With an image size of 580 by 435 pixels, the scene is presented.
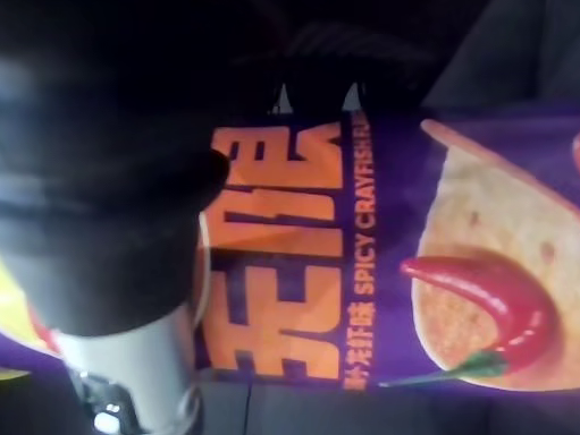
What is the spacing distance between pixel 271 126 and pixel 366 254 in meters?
0.038

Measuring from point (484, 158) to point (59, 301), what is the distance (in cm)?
9.0

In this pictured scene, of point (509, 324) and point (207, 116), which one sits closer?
point (207, 116)

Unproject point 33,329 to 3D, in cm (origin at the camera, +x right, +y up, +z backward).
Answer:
(-6.6, -2.8, -8.0)

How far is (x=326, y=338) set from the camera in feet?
0.253

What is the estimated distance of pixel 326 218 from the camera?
0.075m

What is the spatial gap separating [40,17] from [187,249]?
0.123ft

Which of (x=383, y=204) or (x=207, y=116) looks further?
(x=383, y=204)

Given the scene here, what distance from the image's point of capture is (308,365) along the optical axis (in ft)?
0.259

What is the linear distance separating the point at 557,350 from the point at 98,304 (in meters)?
0.094

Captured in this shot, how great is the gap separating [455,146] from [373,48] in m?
0.029

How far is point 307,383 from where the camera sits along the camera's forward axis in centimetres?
8.2

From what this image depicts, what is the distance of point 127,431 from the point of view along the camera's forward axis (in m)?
0.067

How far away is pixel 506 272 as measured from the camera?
76 mm

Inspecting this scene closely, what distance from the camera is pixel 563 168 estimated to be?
80 mm

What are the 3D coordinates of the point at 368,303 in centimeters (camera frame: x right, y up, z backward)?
(1.7, -1.9, -7.7)

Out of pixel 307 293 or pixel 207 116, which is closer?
pixel 207 116

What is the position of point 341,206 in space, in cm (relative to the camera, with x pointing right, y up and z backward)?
(1.1, 0.2, -7.6)

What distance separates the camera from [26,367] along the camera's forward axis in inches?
3.43

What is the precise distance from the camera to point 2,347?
3.28 inches

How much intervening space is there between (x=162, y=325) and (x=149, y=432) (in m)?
0.028
